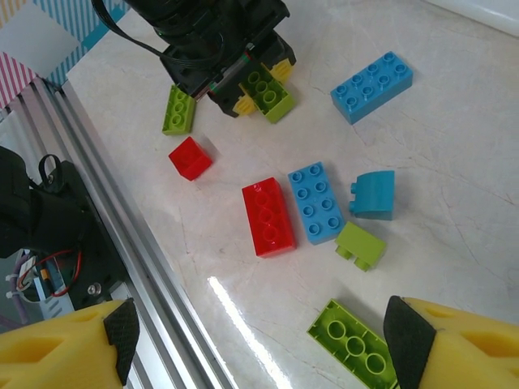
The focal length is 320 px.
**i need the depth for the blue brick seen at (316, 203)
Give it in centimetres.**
26.4 centimetres

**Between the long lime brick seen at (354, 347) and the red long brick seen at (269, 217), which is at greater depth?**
The red long brick

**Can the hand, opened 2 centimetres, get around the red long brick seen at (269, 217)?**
No

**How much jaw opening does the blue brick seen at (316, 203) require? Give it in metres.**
0.032 metres

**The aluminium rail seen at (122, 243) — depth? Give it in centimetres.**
35.1 centimetres

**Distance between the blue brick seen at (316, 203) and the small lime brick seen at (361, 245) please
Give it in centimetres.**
5.3 centimetres

